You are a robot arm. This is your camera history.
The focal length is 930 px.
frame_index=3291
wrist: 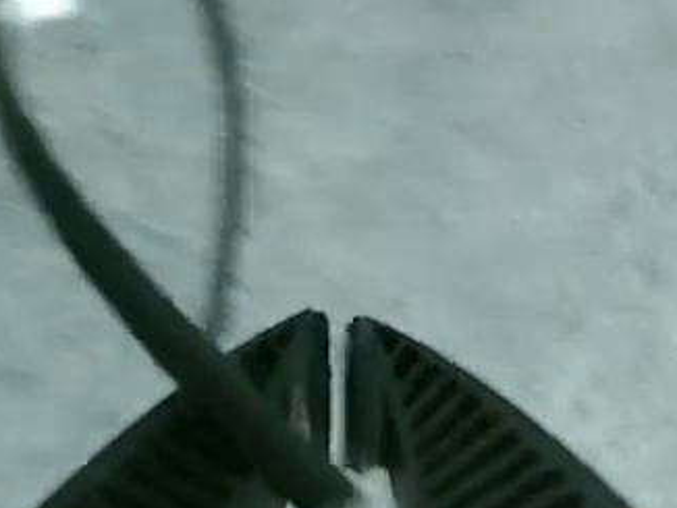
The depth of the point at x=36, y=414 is 25cm.
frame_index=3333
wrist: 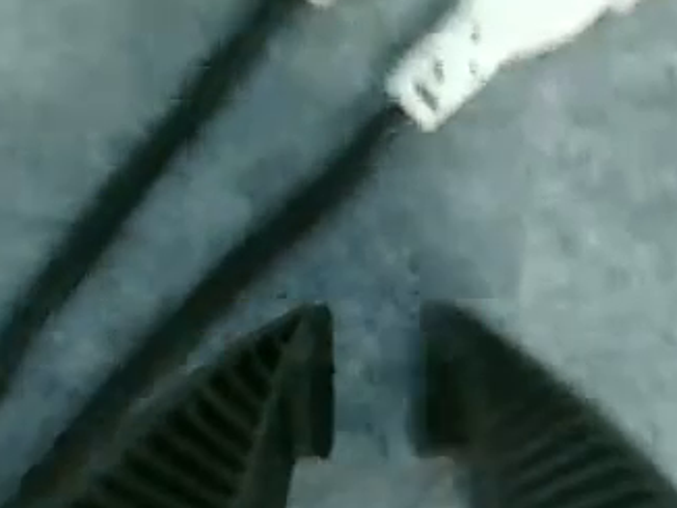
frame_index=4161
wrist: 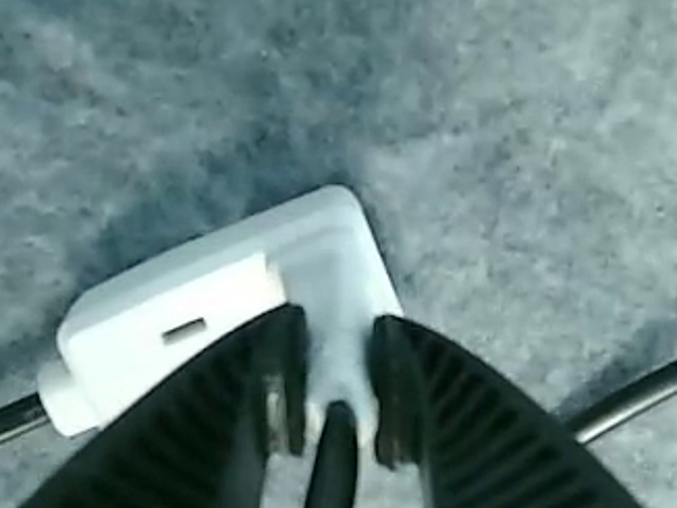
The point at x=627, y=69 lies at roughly 13cm from the camera.
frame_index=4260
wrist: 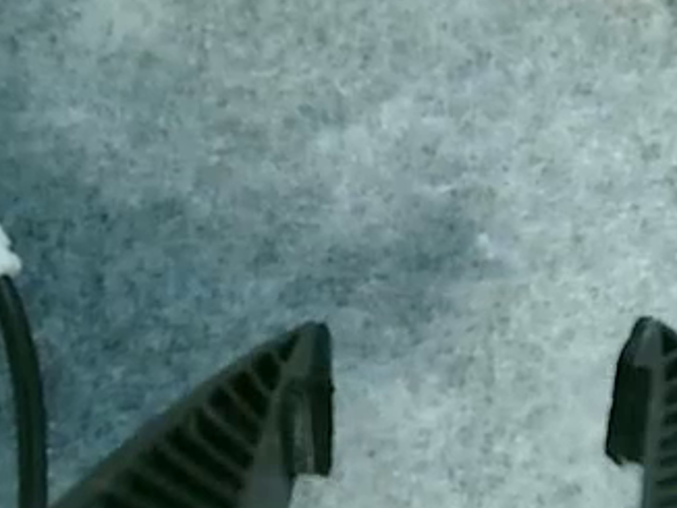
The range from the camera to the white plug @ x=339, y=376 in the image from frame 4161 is 12cm.
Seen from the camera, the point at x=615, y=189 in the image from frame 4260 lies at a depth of 16cm.
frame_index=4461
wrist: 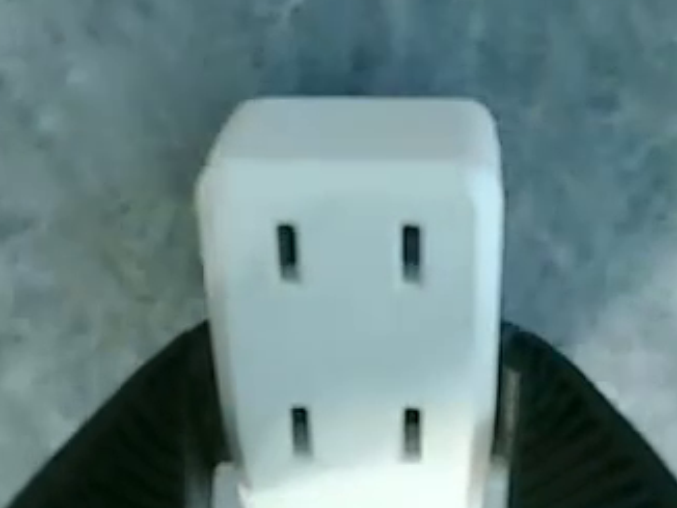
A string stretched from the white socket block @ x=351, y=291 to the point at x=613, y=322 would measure 4cm.
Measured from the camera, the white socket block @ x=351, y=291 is 10cm away.
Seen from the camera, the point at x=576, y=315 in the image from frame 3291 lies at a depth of 30cm.
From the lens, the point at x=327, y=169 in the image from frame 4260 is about 16cm away.
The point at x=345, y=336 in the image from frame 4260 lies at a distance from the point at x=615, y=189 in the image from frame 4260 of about 5cm.
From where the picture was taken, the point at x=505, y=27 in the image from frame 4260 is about 16cm away.
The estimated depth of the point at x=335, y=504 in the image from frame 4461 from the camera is 11cm.
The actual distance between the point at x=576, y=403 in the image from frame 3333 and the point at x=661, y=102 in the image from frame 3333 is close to 5cm.
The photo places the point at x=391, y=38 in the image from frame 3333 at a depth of 14cm.
